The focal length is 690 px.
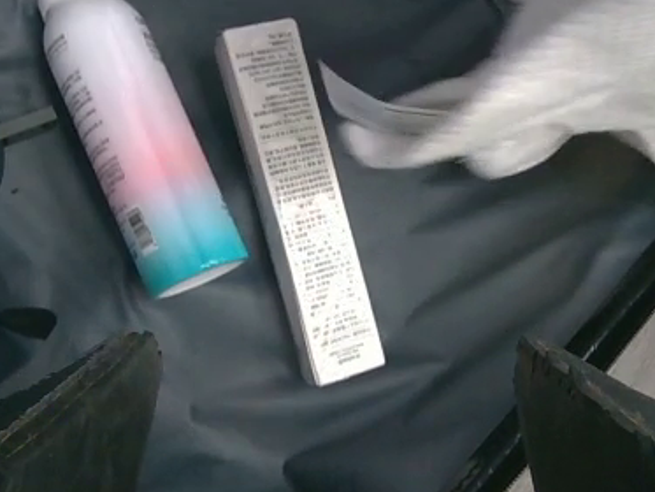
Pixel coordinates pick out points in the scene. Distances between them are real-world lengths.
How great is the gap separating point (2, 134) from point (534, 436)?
0.250m

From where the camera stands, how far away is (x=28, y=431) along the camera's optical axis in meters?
0.092

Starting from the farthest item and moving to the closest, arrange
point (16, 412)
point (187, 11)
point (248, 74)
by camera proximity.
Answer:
point (187, 11) → point (248, 74) → point (16, 412)

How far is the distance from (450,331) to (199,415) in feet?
0.411

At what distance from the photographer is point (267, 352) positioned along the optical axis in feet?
1.085

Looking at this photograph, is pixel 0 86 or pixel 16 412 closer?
pixel 16 412

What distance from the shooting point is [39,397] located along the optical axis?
0.104 m

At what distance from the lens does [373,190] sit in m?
0.353

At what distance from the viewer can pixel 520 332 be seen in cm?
31.3

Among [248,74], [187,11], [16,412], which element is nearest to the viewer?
[16,412]

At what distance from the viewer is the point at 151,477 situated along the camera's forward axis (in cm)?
27.9

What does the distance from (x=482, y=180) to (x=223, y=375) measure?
0.549ft

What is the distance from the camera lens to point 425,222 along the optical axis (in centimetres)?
36.2

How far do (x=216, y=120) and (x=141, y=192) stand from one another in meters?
0.068

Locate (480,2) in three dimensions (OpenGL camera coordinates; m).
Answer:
(0.085, 0.136, -0.384)

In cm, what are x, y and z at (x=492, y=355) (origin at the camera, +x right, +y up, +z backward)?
(7.6, -5.0, -31.3)

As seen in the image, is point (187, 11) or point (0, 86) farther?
point (187, 11)

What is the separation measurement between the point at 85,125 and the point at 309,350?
13.4 centimetres

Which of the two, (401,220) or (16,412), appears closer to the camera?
(16,412)

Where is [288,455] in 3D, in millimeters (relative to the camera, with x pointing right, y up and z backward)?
(-18, -100, -327)

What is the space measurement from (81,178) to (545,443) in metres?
0.256

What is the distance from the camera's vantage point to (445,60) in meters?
0.375

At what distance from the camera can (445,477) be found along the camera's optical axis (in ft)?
0.884
